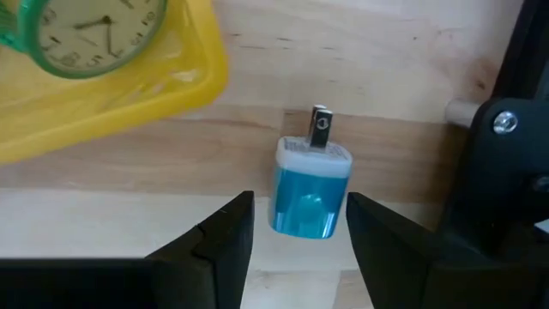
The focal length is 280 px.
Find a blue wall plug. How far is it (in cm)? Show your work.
Location: (310, 199)
Edges: (302, 237), (321, 110)
Span in pixels = √((321 − 302)² + (237 − 110)²) = 128 px
Actual span ≈ 4.9 cm
Distance from the camera = focal length × actual span ÷ span in pixels = 280 × 4.9 ÷ 128 = 10.7 cm
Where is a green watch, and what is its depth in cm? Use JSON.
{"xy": [81, 34], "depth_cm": 7.8}
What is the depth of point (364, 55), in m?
0.12
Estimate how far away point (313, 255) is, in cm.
14.7
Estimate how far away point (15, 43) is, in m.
0.07
